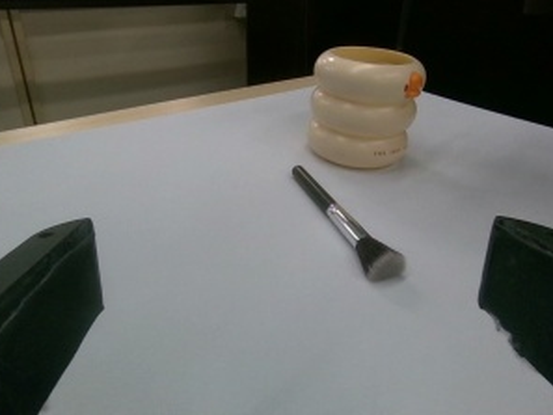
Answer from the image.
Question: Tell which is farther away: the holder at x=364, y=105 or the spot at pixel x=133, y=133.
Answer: the spot at pixel x=133, y=133

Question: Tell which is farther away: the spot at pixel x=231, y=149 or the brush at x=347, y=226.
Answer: the spot at pixel x=231, y=149

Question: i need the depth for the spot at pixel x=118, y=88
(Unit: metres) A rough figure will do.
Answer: 1.55 metres

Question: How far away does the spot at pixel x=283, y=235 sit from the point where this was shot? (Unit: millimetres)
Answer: 298 millimetres

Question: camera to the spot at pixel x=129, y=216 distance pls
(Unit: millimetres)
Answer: 299 millimetres

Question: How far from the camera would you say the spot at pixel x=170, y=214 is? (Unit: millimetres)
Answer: 306 millimetres

